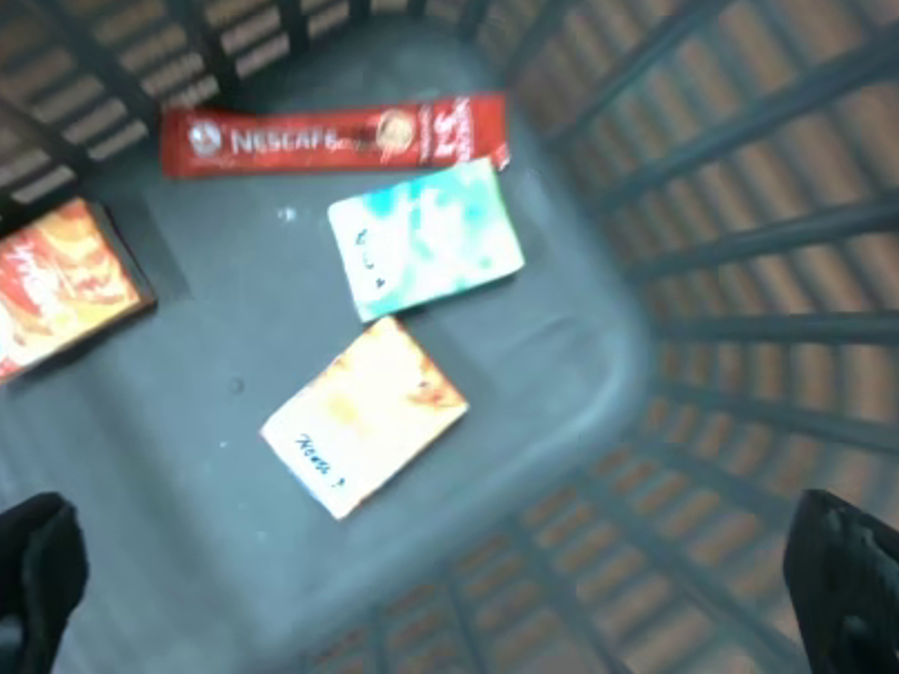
Q1. how far ahead of the gripper tips is the red wrapper at (441, 132) along its axis
A: 25 cm
B: 10 cm
C: 6 cm
D: 16 cm
A1. A

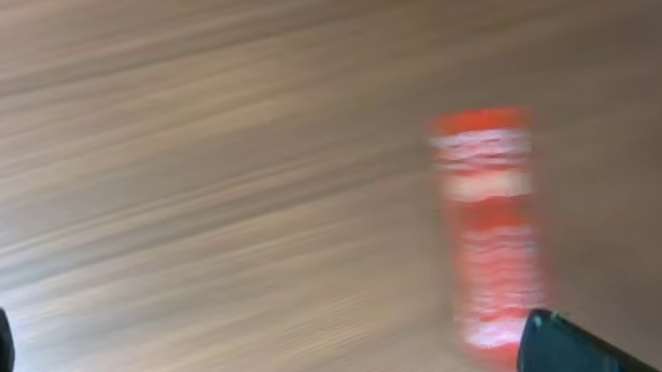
Q2. how far ahead of the gripper tips is the red packet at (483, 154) along its axis
A: 22 cm
B: 12 cm
A2. A

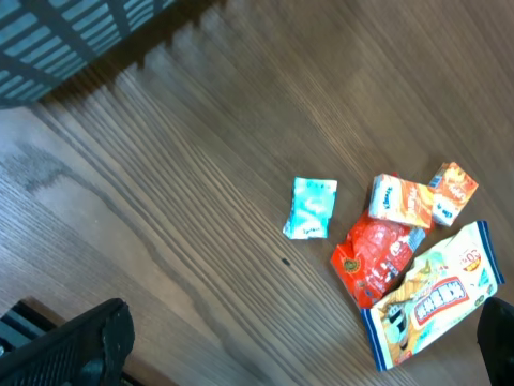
Q3. how far ahead of the gripper tips is the grey basket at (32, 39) along its axis
A: 9 cm
B: 15 cm
A3. B

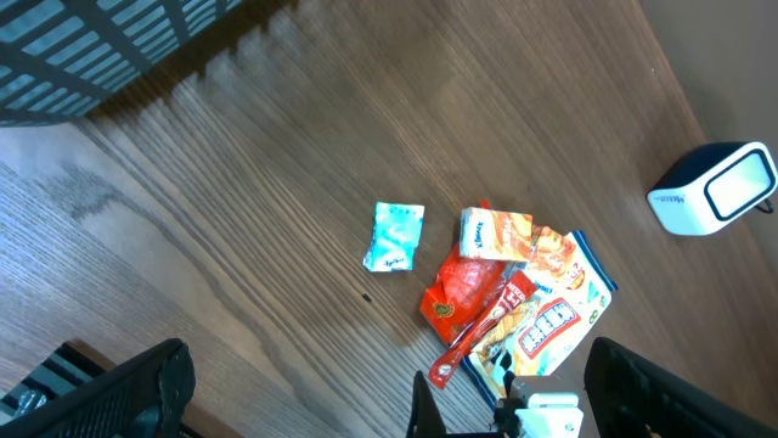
Q4. how far ahead of the gripper tips is the grey basket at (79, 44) along its axis
A: 32 cm
B: 15 cm
C: 7 cm
D: 3 cm
A4. B

